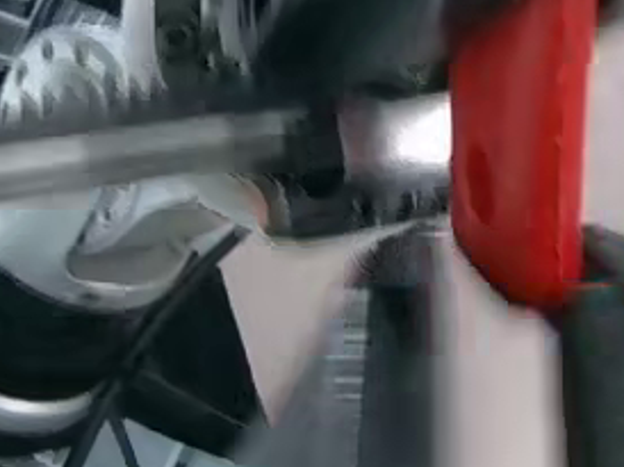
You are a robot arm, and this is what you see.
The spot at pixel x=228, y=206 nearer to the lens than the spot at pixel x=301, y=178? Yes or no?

No.

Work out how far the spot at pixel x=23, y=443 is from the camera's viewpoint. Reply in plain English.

The estimated depth of the spot at pixel x=23, y=443 from the camera is 27.3 cm.

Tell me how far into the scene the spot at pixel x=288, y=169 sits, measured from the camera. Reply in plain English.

From the viewpoint of this photo, the spot at pixel x=288, y=169 is 11.2 cm away.

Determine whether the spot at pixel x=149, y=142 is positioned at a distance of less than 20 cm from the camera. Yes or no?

Yes.

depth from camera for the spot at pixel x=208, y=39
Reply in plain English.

The distance between the lens and the spot at pixel x=208, y=39 is 13.6 cm.

